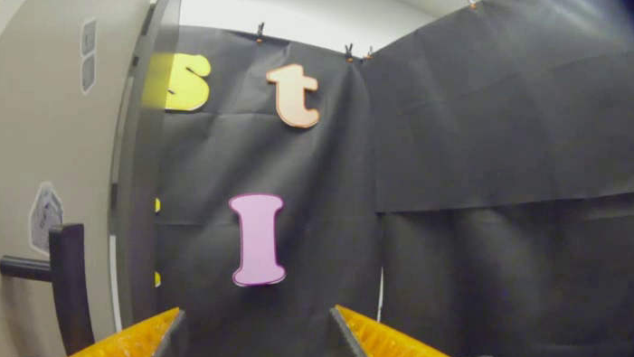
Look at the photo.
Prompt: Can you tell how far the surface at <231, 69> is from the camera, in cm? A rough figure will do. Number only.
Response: 89

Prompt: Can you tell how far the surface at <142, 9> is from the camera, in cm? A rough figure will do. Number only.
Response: 26

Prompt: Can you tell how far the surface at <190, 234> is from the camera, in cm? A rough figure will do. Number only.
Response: 73

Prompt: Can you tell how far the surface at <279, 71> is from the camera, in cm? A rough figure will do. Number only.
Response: 95

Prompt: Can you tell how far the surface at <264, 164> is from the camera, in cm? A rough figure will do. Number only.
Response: 87

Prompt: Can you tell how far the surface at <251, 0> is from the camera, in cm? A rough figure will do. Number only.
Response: 100

